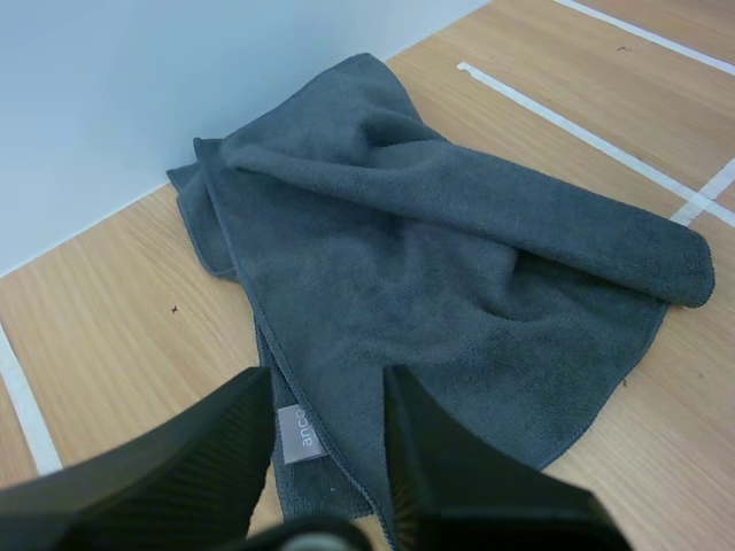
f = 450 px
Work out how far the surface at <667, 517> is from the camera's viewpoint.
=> Close to 22.5 centimeters.
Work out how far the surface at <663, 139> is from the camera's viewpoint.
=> Close to 36.6 centimeters.
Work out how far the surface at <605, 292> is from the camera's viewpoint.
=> Close to 28.6 centimeters.
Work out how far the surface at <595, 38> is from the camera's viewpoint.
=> Close to 44.6 centimeters.
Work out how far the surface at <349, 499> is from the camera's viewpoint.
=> Close to 23.0 centimeters.
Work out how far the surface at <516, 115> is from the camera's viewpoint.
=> Close to 39.3 centimeters.
